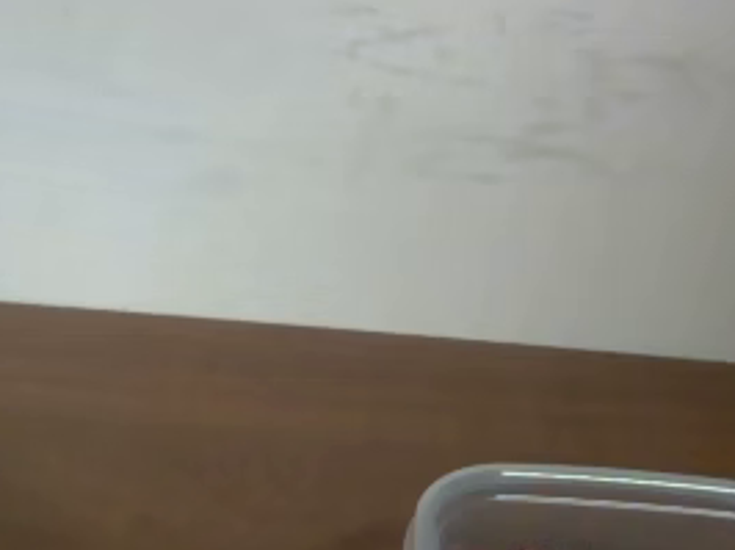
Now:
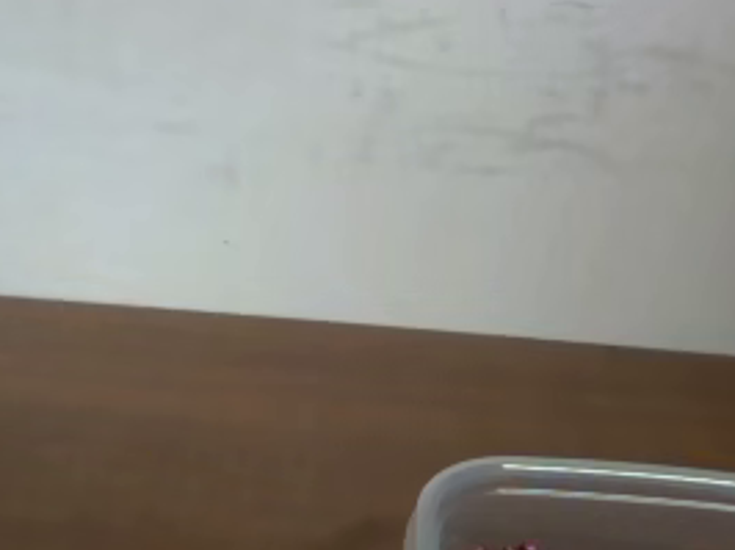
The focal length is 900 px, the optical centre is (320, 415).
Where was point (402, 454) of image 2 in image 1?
[400, 461]
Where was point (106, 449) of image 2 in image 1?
[105, 455]
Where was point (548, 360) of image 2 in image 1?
[546, 367]
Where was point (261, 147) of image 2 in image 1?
[260, 155]
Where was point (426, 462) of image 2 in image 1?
[424, 469]
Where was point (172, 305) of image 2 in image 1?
[172, 311]
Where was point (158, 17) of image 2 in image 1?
[159, 26]
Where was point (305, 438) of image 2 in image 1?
[304, 444]
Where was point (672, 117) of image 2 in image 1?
[670, 125]
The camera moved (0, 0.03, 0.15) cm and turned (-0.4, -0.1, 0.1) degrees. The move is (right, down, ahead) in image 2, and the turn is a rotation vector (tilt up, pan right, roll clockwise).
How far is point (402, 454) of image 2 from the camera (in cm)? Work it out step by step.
Match in image 1: (400, 461)
Lens distortion: small
With the camera's turn undone = (400, 461) rotated by (0.4, 0.1, -0.1) degrees = (402, 455)
Disparity in y = 455 - 454 = 1 px, too small to triangulate
Depth by eye ≈ 47.9 cm
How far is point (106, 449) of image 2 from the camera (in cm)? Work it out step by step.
Match in image 1: (105, 455)
Lens distortion: small
With the camera's turn undone = (105, 455) rotated by (0.4, 0.1, -0.1) degrees = (107, 449)
Disparity in x = 107 - 106 = 1 px, too small to triangulate
Depth by eye ≈ 46.7 cm
